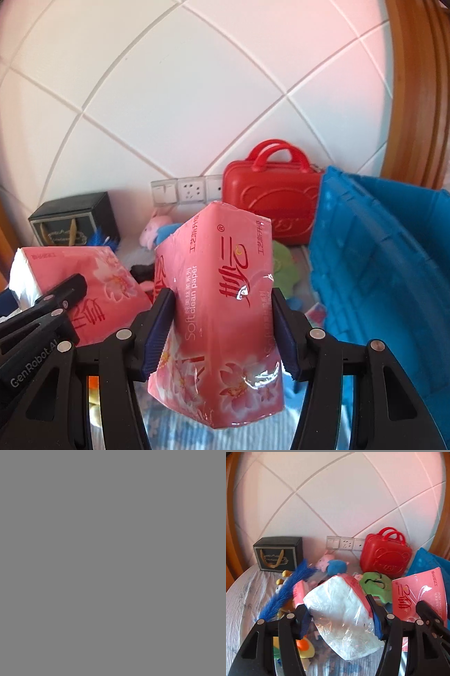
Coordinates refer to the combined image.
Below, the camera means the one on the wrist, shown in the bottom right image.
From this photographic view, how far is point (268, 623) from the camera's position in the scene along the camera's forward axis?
0.064 meters

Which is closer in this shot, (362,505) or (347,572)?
(362,505)

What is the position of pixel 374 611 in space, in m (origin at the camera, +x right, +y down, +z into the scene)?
(0.032, 0.041, 0.082)

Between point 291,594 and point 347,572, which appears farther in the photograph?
point 347,572

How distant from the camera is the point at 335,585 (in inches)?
3.56

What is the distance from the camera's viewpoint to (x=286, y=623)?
0.064m

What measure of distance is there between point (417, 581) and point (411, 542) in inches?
29.92

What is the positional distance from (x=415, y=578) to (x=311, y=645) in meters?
0.330

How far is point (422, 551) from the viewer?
323 mm

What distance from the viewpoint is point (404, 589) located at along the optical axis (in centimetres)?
13.0

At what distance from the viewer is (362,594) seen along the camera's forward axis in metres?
0.100

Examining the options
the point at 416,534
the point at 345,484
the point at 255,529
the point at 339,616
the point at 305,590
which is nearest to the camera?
the point at 339,616

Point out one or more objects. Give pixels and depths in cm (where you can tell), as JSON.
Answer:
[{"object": "fluffy blue feather", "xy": [287, 591], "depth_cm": 32.1}, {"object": "green cloth pouch", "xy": [376, 586], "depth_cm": 45.7}, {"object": "round grey-striped table", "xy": [235, 607]}, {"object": "gold ribbon handle", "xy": [280, 559], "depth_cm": 49.2}, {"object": "red bear-embossed mini suitcase", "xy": [385, 555], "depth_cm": 51.9}]

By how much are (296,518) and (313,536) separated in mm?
145

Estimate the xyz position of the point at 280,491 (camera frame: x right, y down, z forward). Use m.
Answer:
(-0.306, -0.390, 0.408)

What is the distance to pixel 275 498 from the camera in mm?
423

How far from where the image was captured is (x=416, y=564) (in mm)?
351

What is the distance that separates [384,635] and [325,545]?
606 millimetres
